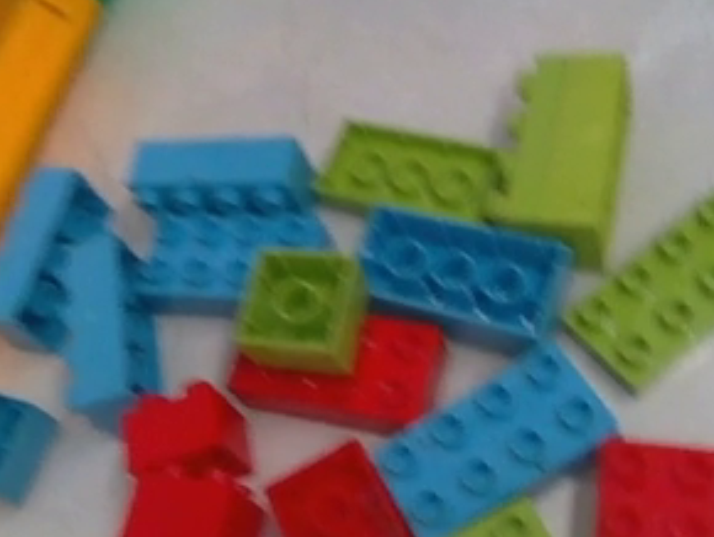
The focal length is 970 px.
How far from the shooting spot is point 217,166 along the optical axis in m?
0.336

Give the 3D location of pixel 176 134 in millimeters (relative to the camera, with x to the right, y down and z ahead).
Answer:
(-75, -55, 391)

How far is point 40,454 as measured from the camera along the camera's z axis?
1.086ft

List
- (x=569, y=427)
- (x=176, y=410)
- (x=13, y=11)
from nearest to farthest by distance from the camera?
(x=569, y=427) → (x=176, y=410) → (x=13, y=11)

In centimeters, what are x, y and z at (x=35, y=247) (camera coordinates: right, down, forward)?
(-11.6, -0.8, 34.1)

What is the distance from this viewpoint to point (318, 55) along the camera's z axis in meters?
0.391

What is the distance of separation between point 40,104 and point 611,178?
0.733 feet

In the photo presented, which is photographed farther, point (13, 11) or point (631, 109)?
point (13, 11)

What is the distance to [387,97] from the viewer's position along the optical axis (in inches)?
14.60

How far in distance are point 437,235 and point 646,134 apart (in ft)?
0.271

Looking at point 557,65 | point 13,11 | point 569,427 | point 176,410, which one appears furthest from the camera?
point 13,11

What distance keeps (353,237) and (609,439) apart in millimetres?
116

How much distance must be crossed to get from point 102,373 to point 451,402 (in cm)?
11.2

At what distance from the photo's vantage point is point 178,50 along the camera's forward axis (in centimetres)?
41.4

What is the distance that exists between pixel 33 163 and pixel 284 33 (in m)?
0.121

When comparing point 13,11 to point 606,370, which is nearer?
point 606,370

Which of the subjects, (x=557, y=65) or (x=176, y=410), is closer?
(x=176, y=410)

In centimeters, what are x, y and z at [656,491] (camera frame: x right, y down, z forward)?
(7.7, 5.8, 26.1)

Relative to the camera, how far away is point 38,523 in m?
0.323

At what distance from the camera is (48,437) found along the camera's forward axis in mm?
332

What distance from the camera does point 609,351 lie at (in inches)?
11.49

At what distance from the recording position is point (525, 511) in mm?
266

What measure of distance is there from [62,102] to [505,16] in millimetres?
195
